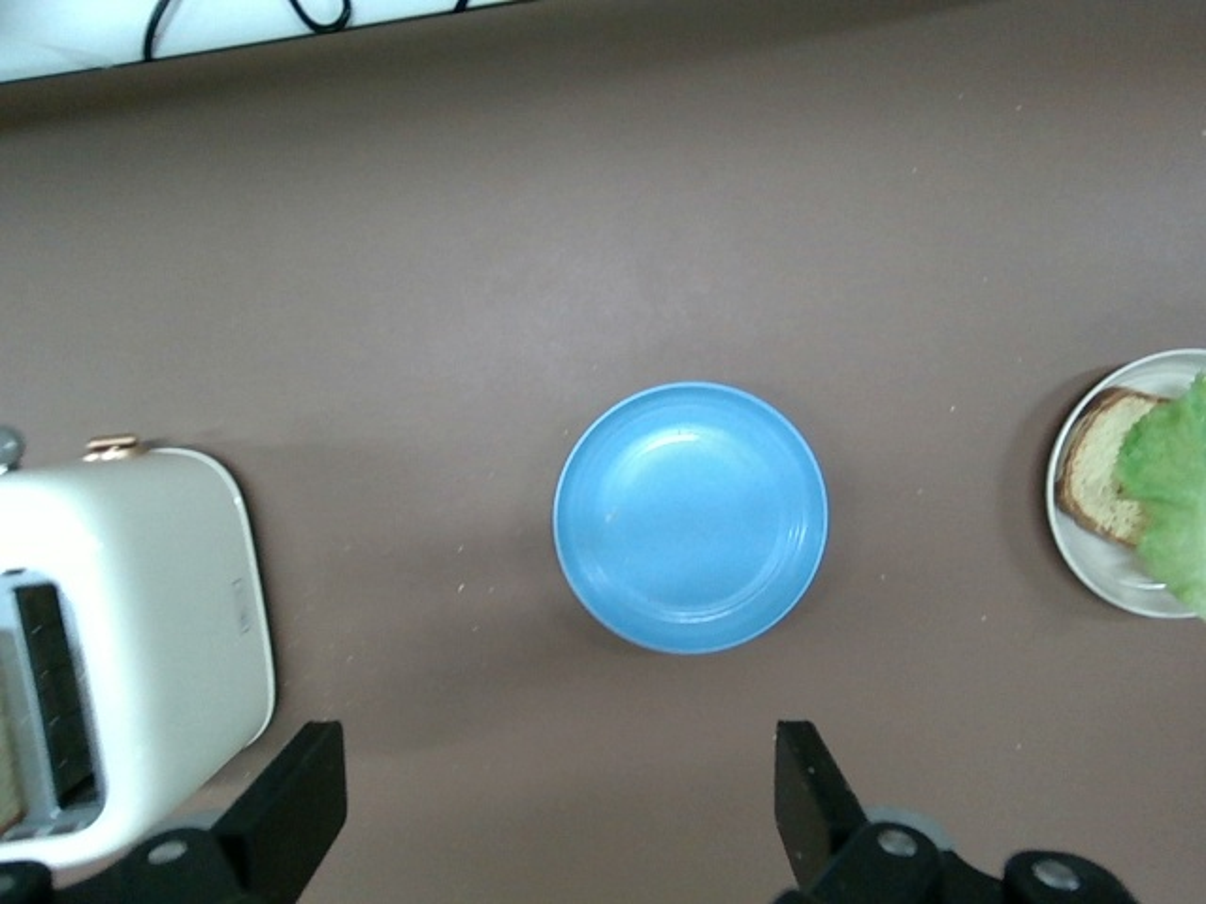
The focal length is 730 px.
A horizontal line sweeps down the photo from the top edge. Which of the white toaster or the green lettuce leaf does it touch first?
the green lettuce leaf
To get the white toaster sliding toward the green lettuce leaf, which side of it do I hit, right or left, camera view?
left
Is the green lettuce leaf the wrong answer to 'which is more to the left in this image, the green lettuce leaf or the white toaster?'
yes
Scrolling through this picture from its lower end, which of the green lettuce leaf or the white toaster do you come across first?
the white toaster
